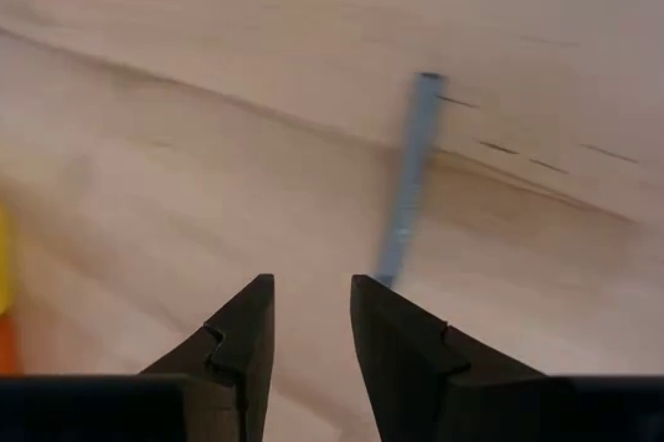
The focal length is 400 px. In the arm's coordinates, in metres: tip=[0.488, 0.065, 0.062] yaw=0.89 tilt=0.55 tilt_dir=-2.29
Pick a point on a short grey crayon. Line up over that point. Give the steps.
Short grey crayon: at (406, 181)
Where the gripper would land: (384, 226)
Gap right in the image ~ 0.007 m
Gap up in the image ~ 0.018 m
Image right, in the arm's axes = (cos(yaw), sin(yaw)) = (cos(0.89), sin(0.89)) = (0.629, 0.777)
Image up, in the arm's axes = (-sin(yaw), cos(yaw)) = (-0.777, 0.629)
Move = gap right * image right + gap up * image up = 0.007 * (0.629, 0.777) + 0.018 * (-0.777, 0.629) = (-0.010, 0.017) m
Target = tip + move = (0.488, 0.065) + (-0.010, 0.017) = (0.478, 0.082) m
Distance to move = sqrt((-0.010)**2 + 0.017**2) = 0.01972 m
Lined up before the move (within 0.02 m)? 0.01972 < 0.02, so yes
